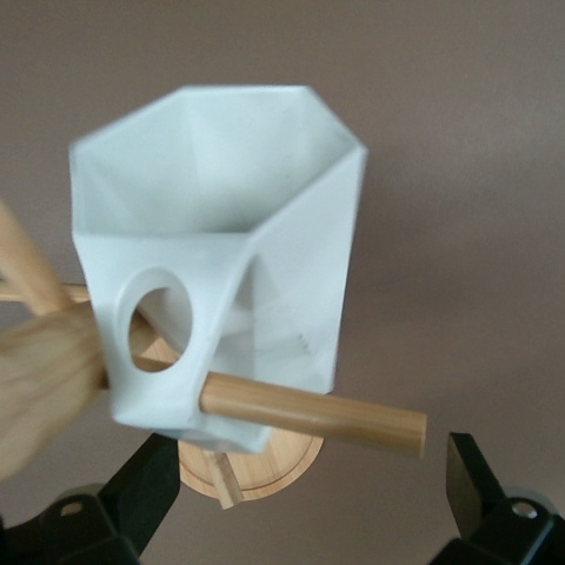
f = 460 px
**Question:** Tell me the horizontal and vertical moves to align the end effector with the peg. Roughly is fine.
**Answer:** right by 0 centimeters, then up by 4 centimeters

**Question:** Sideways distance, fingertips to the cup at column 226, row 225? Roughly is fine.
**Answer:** left by 4 centimeters

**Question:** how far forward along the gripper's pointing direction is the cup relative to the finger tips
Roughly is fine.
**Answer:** 4 centimeters

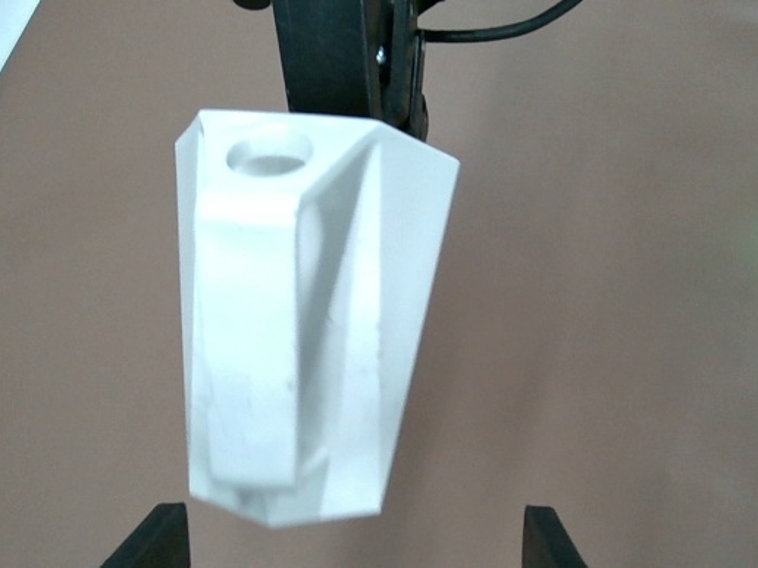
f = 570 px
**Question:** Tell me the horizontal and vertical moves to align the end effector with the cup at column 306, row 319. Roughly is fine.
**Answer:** left by 1 centimeter, then up by 6 centimeters

